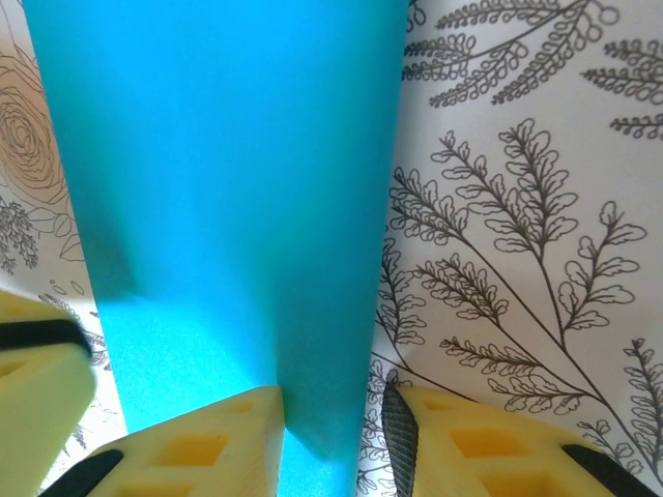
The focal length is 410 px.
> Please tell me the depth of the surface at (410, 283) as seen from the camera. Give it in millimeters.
78 millimeters.
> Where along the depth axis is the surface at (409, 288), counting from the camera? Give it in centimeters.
7.9 centimeters.
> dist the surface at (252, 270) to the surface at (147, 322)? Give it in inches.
1.8 inches.
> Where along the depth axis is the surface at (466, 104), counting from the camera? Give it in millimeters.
62 millimeters.
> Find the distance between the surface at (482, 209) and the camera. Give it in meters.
0.068 meters.
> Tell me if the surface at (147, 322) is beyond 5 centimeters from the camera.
Yes.
